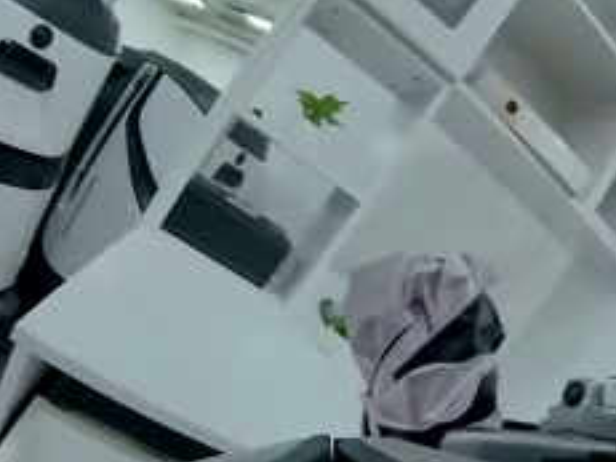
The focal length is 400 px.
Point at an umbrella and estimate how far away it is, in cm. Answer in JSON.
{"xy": [425, 337], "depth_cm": 19.8}
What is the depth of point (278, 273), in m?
0.73
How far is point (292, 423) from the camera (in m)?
0.41
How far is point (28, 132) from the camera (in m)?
0.80
